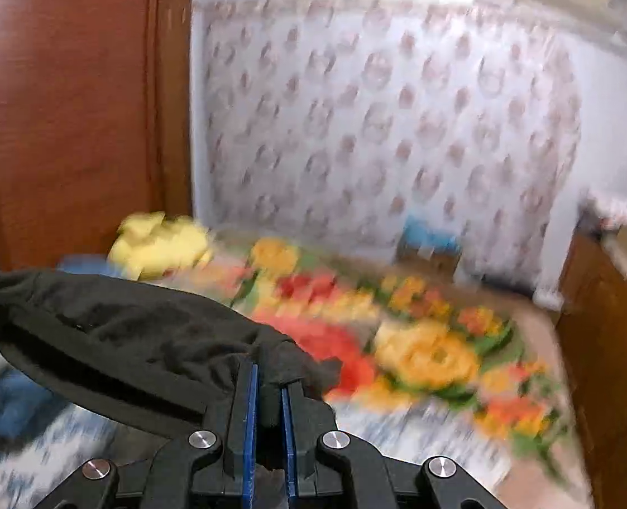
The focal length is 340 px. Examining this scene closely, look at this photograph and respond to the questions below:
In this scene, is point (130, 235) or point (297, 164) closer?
point (130, 235)

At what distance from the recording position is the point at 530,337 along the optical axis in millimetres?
1028

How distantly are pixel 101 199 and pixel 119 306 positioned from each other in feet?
3.410

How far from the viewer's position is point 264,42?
1.793 m

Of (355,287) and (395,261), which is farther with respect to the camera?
(395,261)

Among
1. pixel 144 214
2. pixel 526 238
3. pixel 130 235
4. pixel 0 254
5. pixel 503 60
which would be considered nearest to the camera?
pixel 0 254

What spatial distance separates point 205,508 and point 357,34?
207.6 cm

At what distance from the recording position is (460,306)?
1178 millimetres

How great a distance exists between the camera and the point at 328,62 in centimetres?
176.6

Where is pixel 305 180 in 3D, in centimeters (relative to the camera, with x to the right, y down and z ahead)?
(-4.4, -44.8, 207.7)

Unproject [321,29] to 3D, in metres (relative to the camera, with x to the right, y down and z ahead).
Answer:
(0.092, -1.291, 1.691)

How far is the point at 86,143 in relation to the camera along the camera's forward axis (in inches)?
34.24

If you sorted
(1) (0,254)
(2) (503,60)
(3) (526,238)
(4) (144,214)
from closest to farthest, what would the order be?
(1) (0,254) < (4) (144,214) < (2) (503,60) < (3) (526,238)

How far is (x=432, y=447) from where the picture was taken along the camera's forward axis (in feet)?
1.158

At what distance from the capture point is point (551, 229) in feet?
5.584

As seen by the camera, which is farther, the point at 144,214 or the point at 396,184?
the point at 396,184

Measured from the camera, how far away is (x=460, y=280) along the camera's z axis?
182.1 centimetres

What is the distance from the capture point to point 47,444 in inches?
10.74

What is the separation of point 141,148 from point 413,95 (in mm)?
1402

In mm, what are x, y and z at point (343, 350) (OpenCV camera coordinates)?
(82, 253, 900)

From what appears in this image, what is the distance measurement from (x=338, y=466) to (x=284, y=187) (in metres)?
2.116

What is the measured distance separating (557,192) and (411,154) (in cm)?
89.9

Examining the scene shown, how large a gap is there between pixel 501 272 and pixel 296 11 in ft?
6.308
